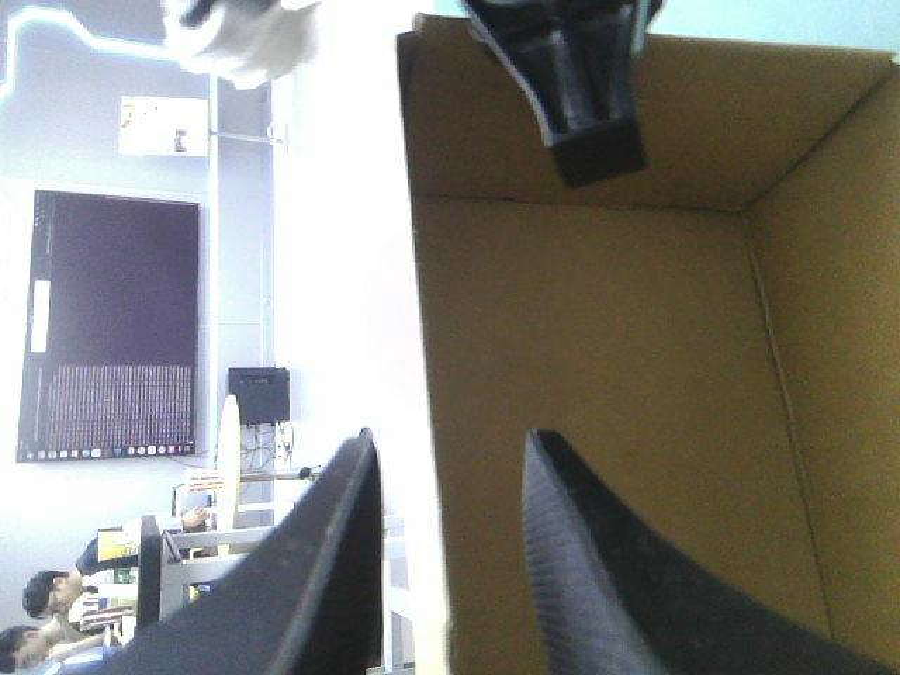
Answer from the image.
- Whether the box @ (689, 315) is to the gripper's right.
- Yes.
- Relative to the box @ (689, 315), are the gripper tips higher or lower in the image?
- Lower.
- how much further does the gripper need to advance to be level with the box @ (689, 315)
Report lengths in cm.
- Roughly 18 cm.
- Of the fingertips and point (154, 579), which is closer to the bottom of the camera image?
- Point (154, 579).
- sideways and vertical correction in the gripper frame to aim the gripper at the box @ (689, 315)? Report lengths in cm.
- Right by 11 cm; down by 4 cm.
